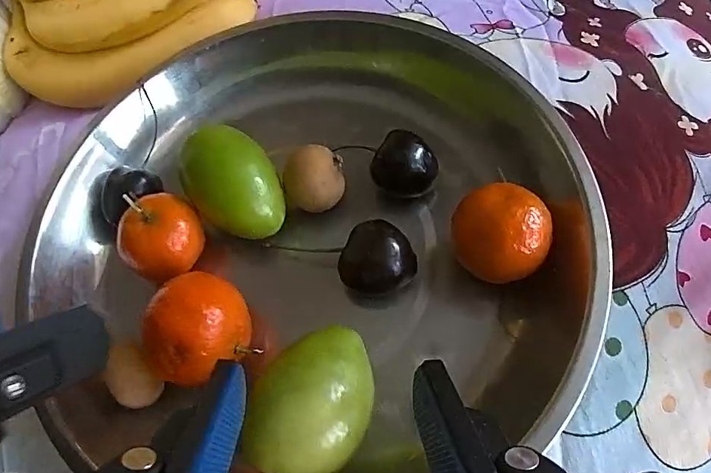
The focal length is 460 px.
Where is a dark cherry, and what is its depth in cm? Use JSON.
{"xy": [401, 165], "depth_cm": 18.0}
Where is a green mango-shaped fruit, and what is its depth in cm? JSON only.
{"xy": [230, 178], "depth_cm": 17.5}
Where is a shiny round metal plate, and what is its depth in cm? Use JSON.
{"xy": [335, 80], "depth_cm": 22.2}
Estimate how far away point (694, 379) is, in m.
0.132
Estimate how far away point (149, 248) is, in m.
0.172
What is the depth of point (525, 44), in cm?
21.9
